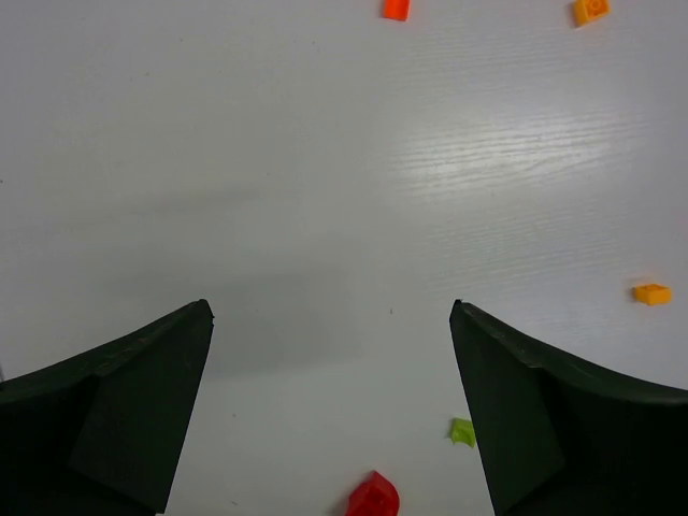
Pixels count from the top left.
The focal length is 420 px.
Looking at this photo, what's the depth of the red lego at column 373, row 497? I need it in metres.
Approx. 0.325 metres
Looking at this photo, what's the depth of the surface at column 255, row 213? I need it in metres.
Approx. 0.301 metres
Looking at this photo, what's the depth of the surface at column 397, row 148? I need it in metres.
Approx. 0.294 metres
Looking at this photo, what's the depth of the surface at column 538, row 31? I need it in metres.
Approx. 0.282 metres
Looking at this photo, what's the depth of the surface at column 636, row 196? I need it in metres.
Approx. 0.300 metres
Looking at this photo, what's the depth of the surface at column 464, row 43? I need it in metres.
Approx. 0.283 metres
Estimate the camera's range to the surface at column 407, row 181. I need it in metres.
Approx. 0.297 metres
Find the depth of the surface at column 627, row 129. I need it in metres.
Approx. 0.292 metres
